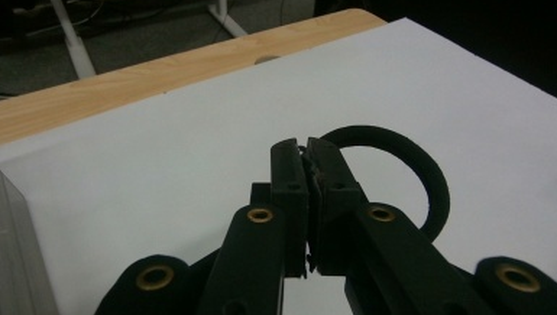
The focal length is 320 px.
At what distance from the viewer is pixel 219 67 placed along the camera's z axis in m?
0.411

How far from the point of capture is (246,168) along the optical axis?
0.276 meters

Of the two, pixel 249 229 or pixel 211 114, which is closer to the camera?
pixel 249 229

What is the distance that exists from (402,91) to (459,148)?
9.4cm

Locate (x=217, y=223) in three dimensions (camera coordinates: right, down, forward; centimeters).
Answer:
(-4.6, 5.0, 23.9)

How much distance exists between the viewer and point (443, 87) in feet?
1.265

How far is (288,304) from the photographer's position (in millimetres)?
205

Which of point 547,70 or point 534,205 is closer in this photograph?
point 534,205

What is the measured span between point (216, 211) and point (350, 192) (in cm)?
18.3

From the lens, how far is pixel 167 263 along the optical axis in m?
0.062

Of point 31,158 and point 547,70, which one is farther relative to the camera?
point 547,70

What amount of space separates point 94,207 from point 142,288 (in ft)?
0.712

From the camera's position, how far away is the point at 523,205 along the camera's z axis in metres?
0.276

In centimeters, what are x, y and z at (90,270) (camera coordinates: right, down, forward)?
(-12.6, 7.6, 20.7)

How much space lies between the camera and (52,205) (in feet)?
0.774

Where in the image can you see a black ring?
(408, 153)

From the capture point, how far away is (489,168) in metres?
0.302

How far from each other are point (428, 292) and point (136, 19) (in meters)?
1.993
